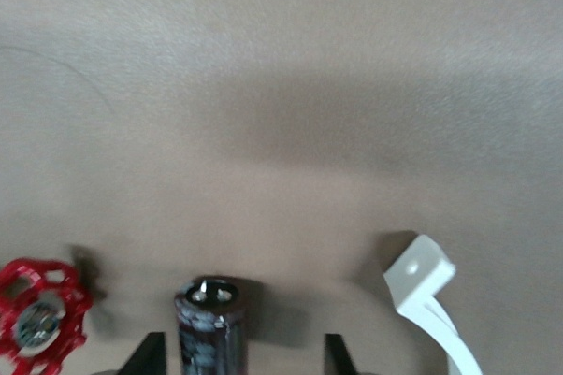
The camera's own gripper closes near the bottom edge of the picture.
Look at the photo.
Q1. my fingertips and the dark cylindrical capacitor @ (209, 340), less than 5.1cm apart?
A1. Yes.

Q2. What is the fingertip distance to the red handwheel @ (25, 323)?
A2. About 8.9cm.

